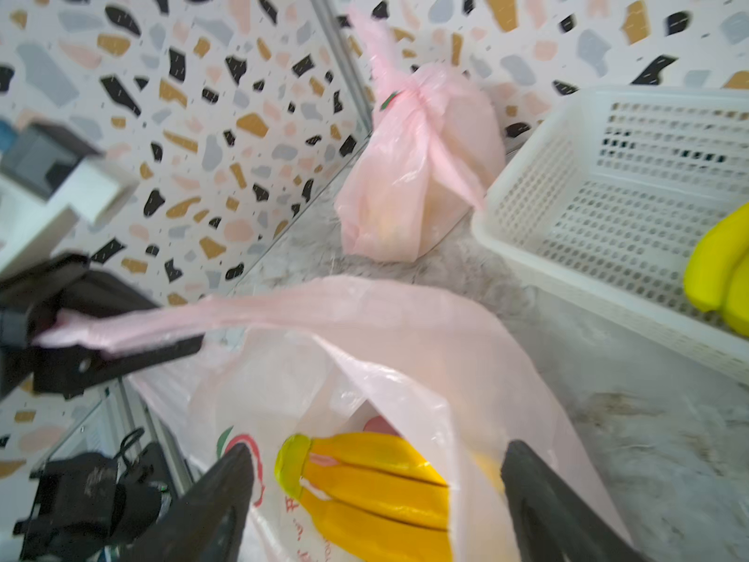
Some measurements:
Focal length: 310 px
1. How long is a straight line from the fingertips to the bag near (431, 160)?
Roughly 32.5 cm.
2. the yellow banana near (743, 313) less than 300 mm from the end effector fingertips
nope
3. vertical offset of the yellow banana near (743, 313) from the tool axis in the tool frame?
6.0 cm down.
